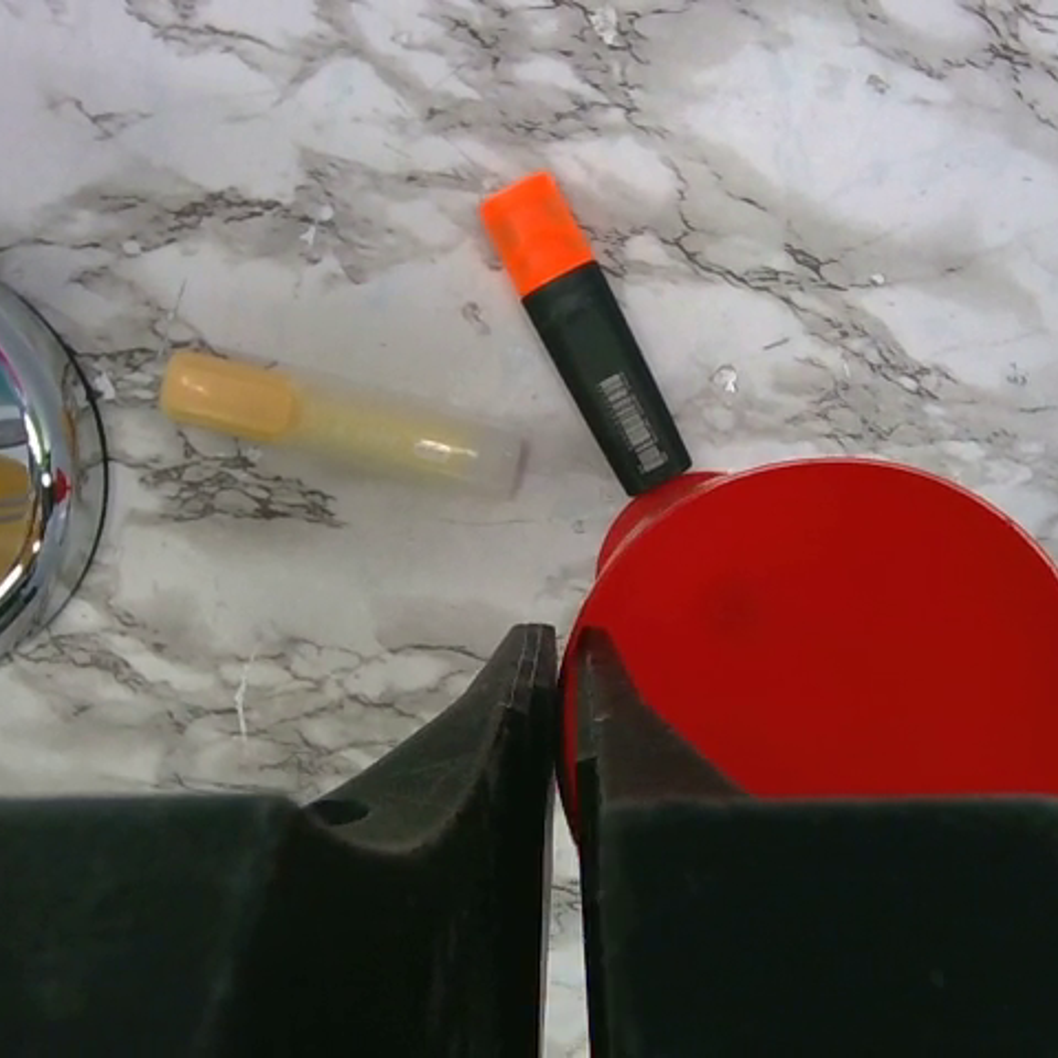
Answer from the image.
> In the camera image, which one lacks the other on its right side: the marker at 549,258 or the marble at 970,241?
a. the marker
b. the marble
b
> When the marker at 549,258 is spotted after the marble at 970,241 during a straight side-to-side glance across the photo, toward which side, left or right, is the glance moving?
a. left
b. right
a
